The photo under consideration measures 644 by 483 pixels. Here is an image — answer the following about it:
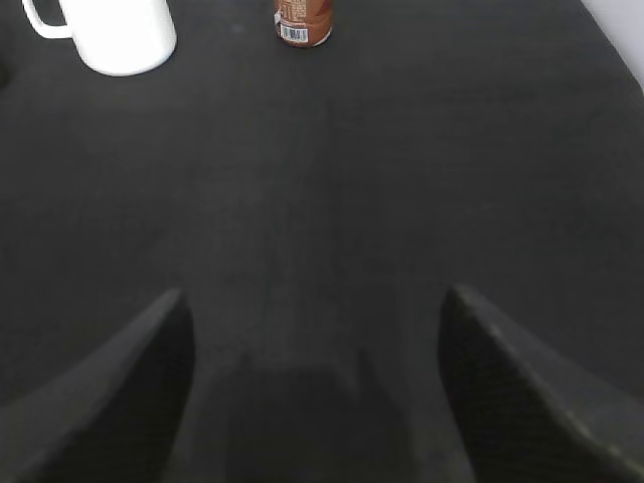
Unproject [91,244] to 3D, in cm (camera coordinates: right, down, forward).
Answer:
(-13.6, 1.2, 28.9)

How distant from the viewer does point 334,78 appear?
1.243 ft

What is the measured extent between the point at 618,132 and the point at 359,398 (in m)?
0.255

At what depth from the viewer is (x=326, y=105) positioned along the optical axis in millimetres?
360

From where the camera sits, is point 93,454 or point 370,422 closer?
point 93,454

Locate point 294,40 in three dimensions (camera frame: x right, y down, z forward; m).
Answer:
(-0.024, -0.146, 0.396)

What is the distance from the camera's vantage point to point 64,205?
308mm

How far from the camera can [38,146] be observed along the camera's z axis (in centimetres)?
33.9

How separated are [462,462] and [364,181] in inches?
6.60

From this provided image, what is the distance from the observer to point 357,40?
40.8cm

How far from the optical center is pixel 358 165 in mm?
324

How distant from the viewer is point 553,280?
0.886 feet

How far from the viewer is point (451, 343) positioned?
10.6cm

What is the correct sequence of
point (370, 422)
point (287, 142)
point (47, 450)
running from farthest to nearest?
1. point (287, 142)
2. point (370, 422)
3. point (47, 450)

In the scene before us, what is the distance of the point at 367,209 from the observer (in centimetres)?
30.2

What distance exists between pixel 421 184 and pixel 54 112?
0.876 ft

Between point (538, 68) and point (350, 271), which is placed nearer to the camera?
point (350, 271)

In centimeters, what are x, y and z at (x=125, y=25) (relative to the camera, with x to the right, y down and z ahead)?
(-13.9, -13.8, 34.8)

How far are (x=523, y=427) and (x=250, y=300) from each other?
0.201 m

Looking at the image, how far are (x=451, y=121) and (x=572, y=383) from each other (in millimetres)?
293

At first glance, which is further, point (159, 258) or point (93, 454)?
point (159, 258)

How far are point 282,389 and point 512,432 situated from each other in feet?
0.559

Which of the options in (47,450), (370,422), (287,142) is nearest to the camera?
(47,450)
